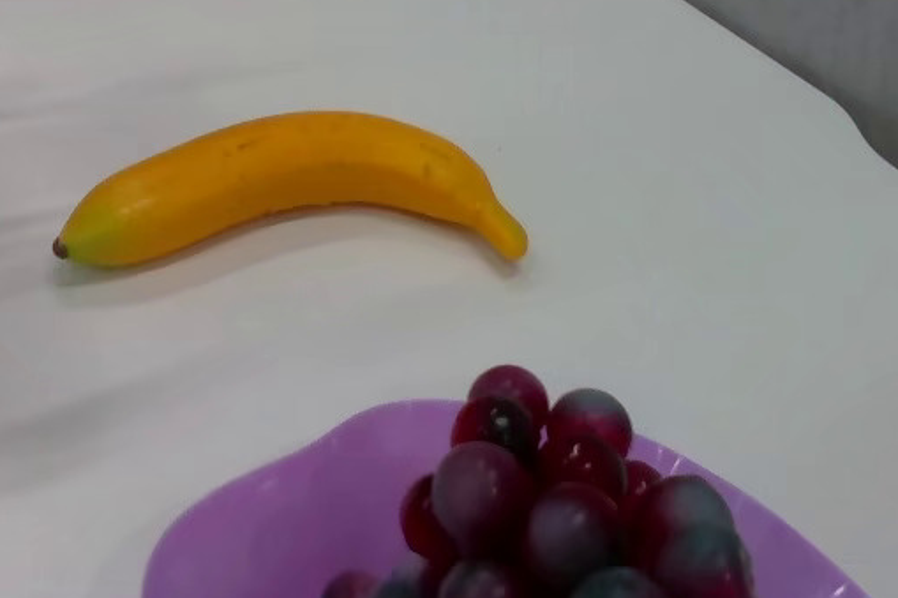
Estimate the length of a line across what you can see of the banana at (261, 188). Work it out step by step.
True size: about 17.2 cm
Edge pixels: (89, 192), (492, 185)
Size in pixels = sqrt((492 - 89)^2 + (192 - 185)^2) = 403 px
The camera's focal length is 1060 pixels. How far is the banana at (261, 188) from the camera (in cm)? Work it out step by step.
Distance = focal length * true size / size in pixels = 1060 * 17.2 / 403 = 45.2 cm
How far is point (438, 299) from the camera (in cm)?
45.2
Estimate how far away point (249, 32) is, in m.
0.599
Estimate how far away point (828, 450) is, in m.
0.422
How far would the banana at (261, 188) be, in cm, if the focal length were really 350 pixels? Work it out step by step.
Distance = focal length * true size / size in pixels = 350 * 17.2 / 403 = 14.9 cm
